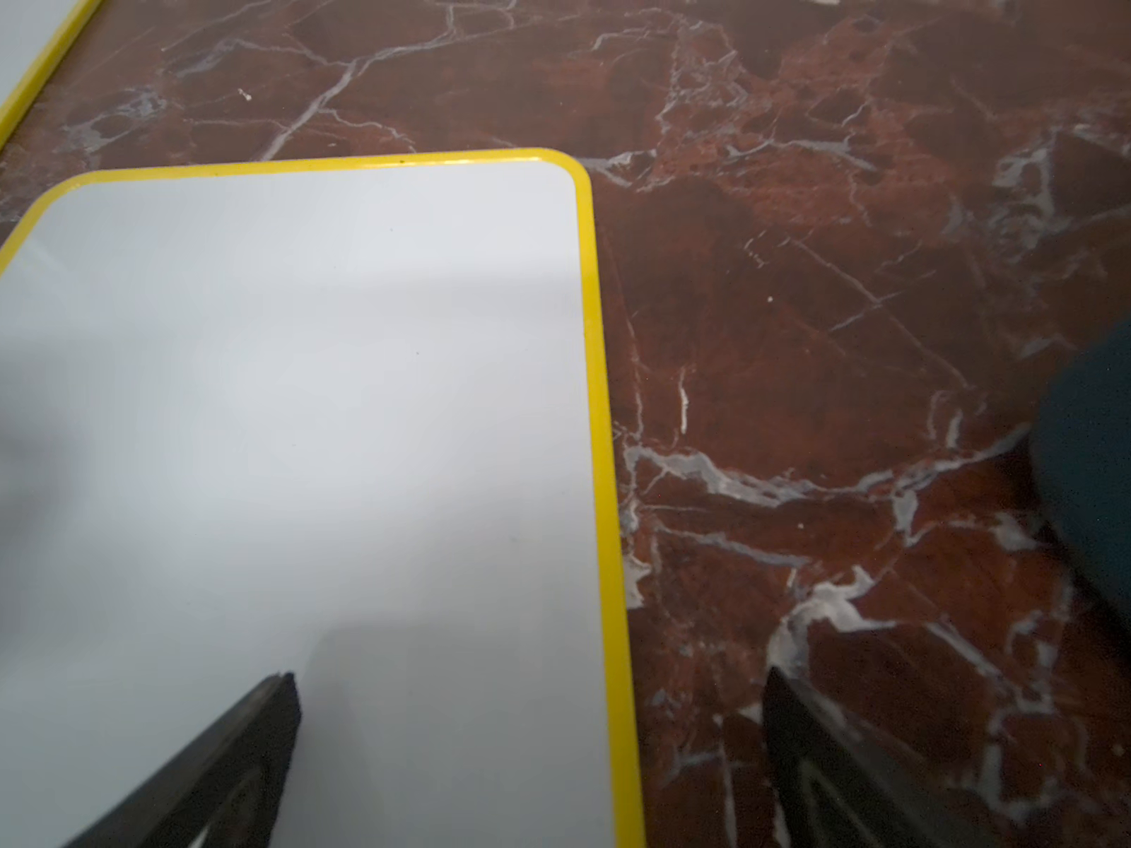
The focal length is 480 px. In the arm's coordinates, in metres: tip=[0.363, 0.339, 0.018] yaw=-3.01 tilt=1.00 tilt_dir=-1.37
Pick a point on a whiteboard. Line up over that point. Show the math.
Whiteboard: at (247, 449)
Going straight down, the gripper lands at: (533, 700)
Gap right in the image ≈ -0.079 m
Gap up in the image ≈ 0.057 m
Image right, in the arm's axes = (cos(yaw), sin(yaw)) = (cos(-3.01), sin(-3.01)) = (-0.991, -0.131)
Image up, in the arm's axes = (-sin(yaw), cos(yaw)) = (0.131, -0.991)
Move = gap right × image right + gap up × image up = -0.079 × (-0.991, -0.131) + 0.057 × (0.131, -0.991) = (0.086, -0.046) m
Goal = tip + move = (0.363, 0.339) + (0.086, -0.046) = (0.449, 0.293) m
Length of the move = √(0.086² + (-0.046)²) = 0.098 m
Already lined up (within 0.02 m)? 0.098 ≥ 0.02, so no
